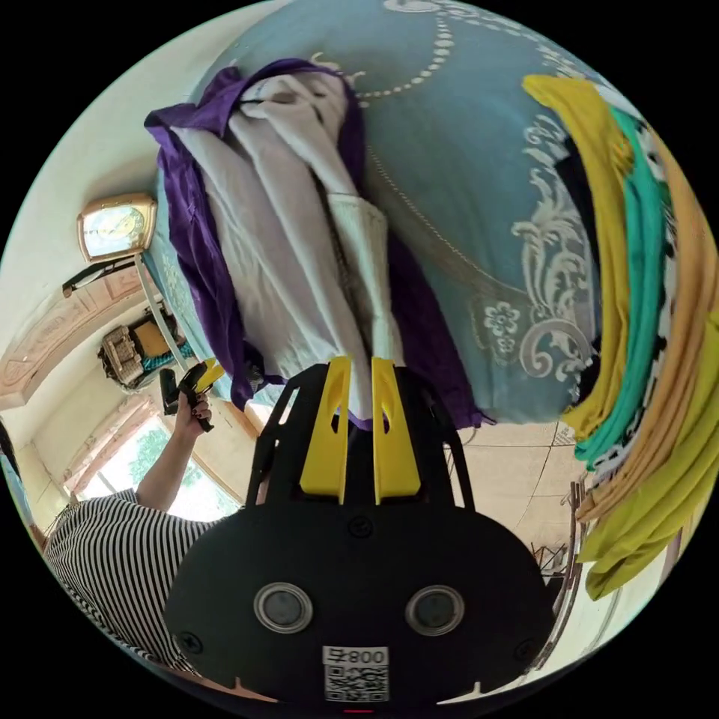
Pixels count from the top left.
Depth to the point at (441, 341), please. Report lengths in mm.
About 205 mm.
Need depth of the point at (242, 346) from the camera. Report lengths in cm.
36.6 cm from the camera.
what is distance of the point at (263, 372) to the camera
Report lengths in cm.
Its depth is about 40.4 cm.
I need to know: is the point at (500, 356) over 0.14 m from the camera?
Yes.
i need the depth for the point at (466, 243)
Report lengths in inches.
Around 5.7 in.
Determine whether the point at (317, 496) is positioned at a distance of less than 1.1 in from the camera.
No.
